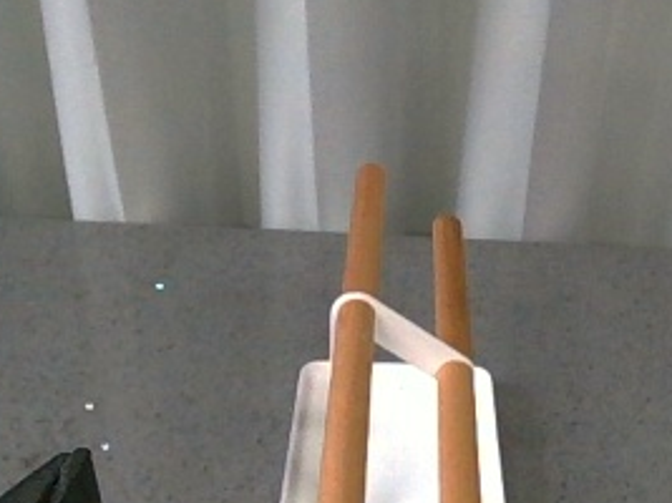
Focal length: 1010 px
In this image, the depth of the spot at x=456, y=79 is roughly 69.0 cm.
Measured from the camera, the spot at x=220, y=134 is 74.8 cm away.
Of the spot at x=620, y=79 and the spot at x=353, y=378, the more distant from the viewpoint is the spot at x=620, y=79.
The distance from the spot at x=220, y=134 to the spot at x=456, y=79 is 18.0 cm.
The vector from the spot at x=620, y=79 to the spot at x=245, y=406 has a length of 33.6 cm.
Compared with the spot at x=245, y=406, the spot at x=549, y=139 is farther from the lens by 12.5 cm.
